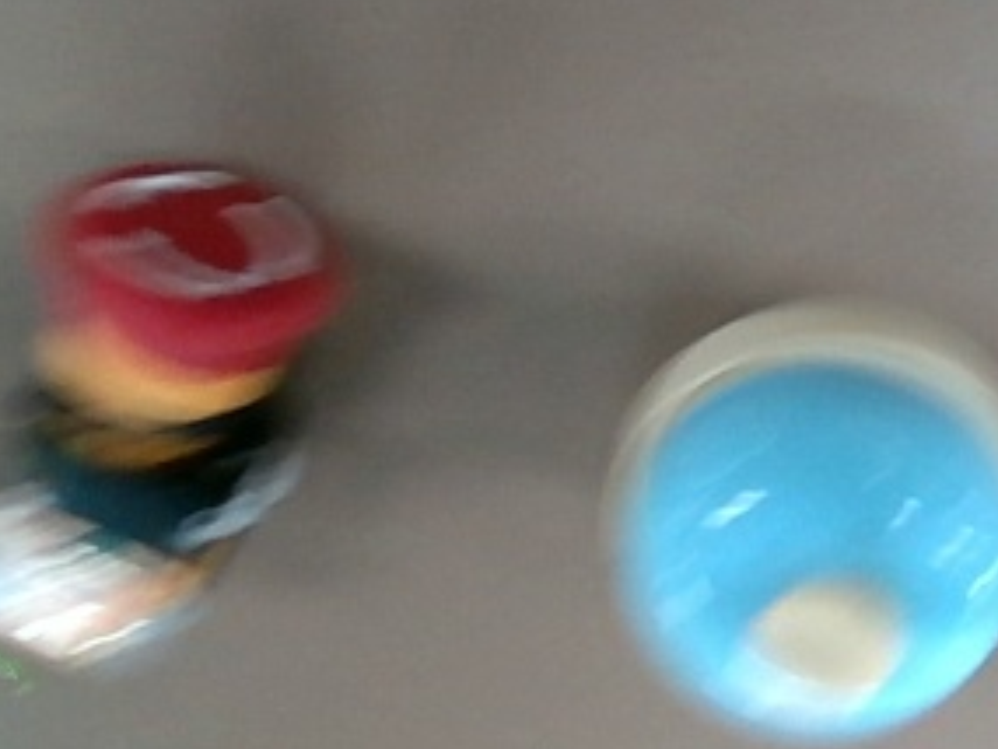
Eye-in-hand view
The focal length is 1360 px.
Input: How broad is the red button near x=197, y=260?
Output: 4.0 centimeters
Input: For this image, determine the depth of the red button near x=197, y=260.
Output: 18.7 centimeters
